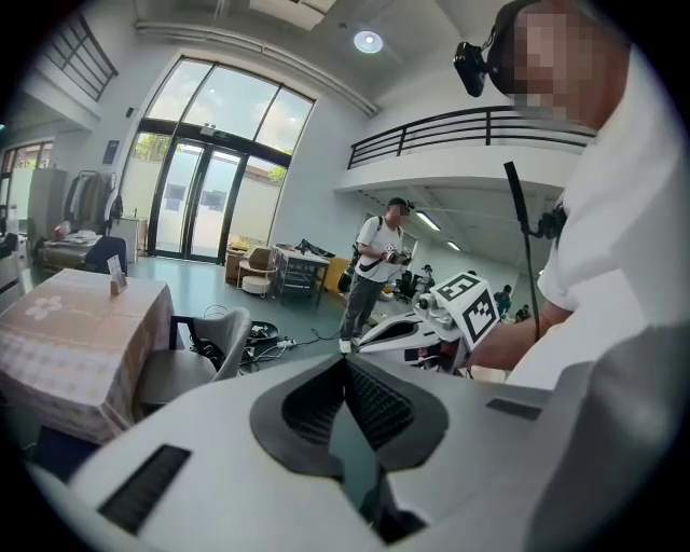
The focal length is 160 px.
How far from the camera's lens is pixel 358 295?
1.686 meters

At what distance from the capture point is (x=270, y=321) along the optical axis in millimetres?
1892

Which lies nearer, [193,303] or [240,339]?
[240,339]

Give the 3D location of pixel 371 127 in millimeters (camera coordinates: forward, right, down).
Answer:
(3269, 710, -3791)

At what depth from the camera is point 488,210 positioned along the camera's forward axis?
2.394 meters

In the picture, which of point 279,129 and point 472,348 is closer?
point 472,348

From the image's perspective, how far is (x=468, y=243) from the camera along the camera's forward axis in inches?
180.76

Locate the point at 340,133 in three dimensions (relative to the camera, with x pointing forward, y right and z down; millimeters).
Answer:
(3323, -84, -3609)

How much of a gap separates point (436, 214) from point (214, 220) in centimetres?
503.1

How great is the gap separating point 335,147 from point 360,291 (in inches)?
149.49

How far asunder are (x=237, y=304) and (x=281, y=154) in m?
3.274

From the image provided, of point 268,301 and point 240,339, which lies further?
point 268,301

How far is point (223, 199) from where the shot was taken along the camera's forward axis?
111.14 inches

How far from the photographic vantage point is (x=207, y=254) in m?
2.970

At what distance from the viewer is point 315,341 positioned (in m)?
1.810

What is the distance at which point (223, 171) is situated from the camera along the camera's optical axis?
2619mm

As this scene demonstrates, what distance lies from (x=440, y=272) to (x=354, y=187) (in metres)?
4.514
